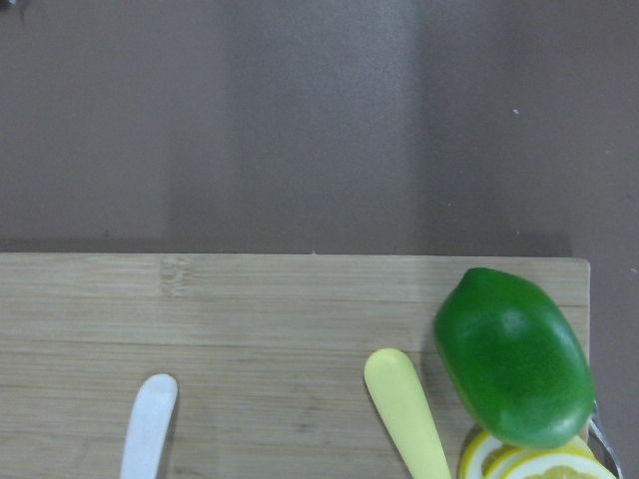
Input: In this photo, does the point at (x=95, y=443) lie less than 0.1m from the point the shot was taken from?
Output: No.
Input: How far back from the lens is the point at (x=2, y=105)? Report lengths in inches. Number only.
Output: 9.4
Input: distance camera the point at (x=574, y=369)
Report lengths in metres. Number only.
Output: 0.159
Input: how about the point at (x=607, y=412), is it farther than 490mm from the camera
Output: No.
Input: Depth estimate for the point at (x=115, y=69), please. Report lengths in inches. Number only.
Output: 9.2
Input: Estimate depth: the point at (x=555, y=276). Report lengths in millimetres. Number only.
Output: 200
